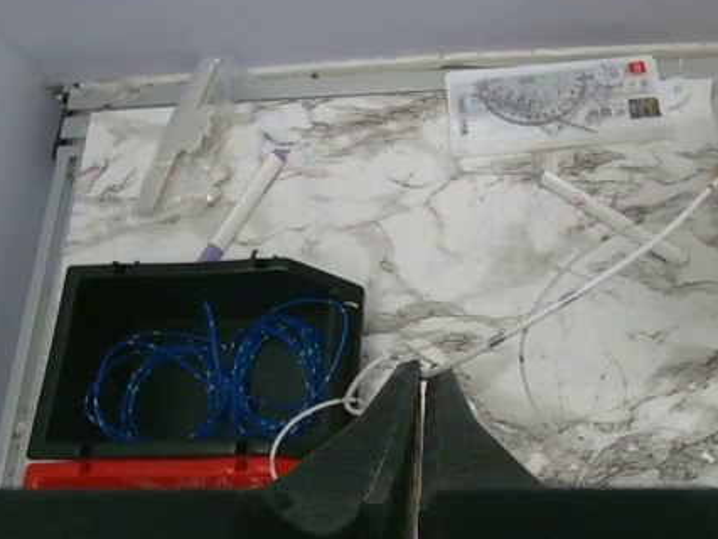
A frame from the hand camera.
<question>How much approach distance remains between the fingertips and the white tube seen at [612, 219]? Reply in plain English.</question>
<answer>The white tube seen at [612, 219] is 0.278 meters ahead.</answer>
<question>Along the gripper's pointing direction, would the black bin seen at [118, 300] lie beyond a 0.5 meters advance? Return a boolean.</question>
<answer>false</answer>
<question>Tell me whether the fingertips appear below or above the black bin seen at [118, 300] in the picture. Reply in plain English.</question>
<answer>The fingertips appear below the black bin seen at [118, 300] in the picture.</answer>
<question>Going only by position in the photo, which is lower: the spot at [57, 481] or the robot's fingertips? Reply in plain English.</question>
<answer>In the photo, the spot at [57, 481] appears lower than the robot's fingertips.</answer>
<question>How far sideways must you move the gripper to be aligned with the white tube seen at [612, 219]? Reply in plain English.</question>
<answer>It's 0.124 meters to the right.</answer>
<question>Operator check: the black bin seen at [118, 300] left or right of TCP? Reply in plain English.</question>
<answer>For the black bin seen at [118, 300], it's left.</answer>
